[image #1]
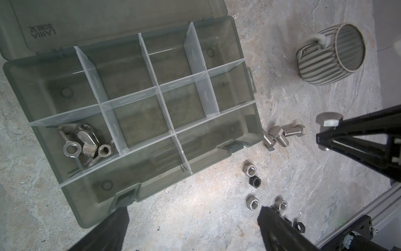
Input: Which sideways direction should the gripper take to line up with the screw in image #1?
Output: right
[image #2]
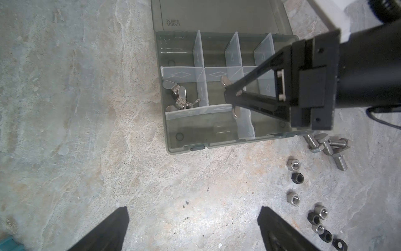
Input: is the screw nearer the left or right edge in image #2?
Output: right
